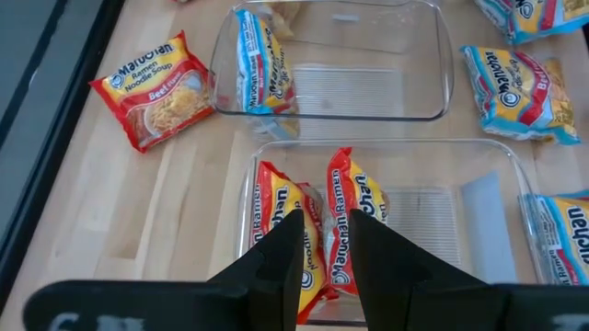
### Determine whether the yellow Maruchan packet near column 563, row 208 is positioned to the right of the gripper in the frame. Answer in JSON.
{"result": true}

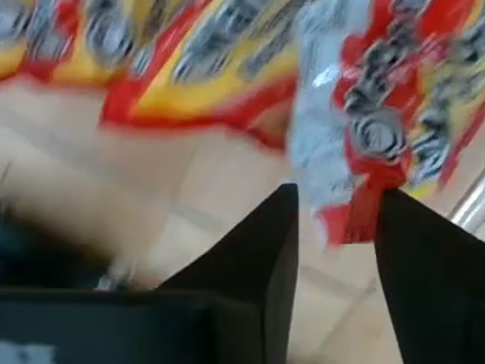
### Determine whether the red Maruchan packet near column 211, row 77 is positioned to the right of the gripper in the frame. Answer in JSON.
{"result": false}

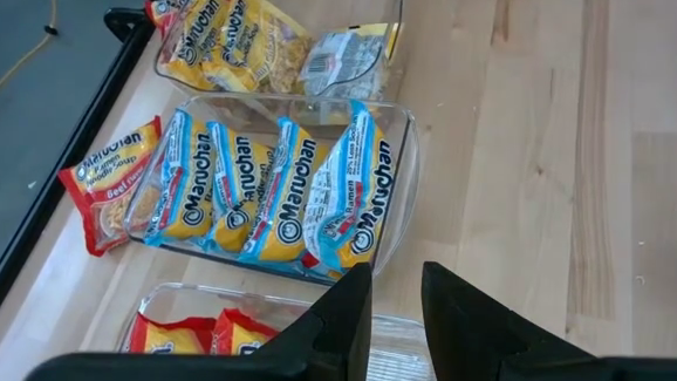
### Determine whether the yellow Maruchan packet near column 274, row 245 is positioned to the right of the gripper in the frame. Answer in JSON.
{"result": false}

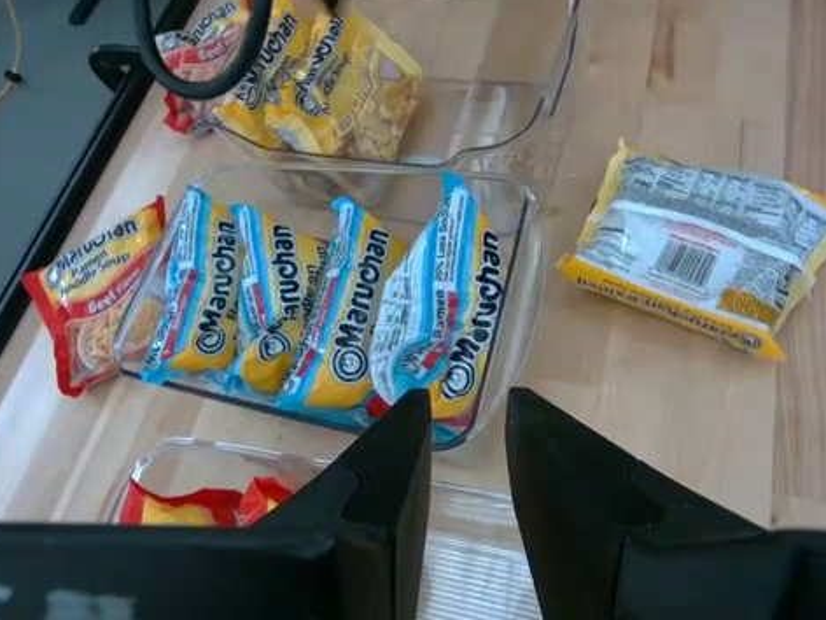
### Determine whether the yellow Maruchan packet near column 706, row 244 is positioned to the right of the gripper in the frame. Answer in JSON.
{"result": true}

